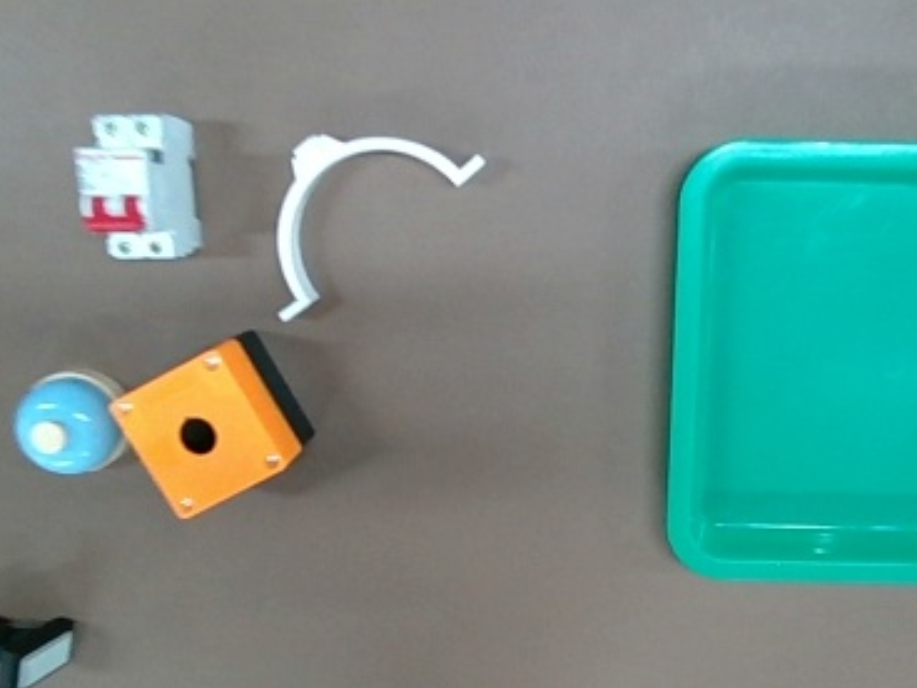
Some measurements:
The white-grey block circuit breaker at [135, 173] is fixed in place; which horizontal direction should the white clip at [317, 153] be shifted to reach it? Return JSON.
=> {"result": "left"}
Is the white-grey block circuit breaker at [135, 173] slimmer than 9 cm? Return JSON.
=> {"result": true}
